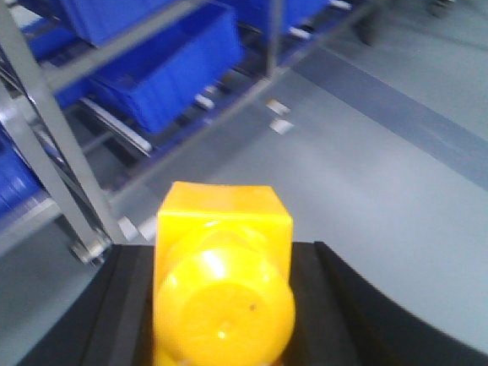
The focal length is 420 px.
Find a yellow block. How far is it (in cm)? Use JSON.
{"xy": [225, 299], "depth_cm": 8.0}
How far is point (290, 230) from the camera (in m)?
0.10
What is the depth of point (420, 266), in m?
1.20
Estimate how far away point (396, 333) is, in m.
0.07
